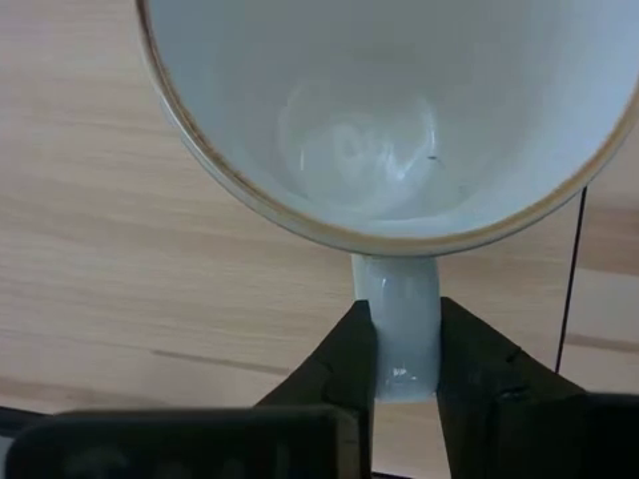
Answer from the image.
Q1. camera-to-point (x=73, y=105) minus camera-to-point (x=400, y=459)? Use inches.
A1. -1.4

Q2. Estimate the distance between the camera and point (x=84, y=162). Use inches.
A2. 9.0

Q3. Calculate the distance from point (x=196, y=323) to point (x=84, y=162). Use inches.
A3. 3.9

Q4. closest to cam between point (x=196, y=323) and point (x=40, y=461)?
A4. point (x=40, y=461)

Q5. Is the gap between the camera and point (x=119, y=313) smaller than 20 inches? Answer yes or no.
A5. Yes.

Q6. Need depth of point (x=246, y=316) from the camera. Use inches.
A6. 8.8

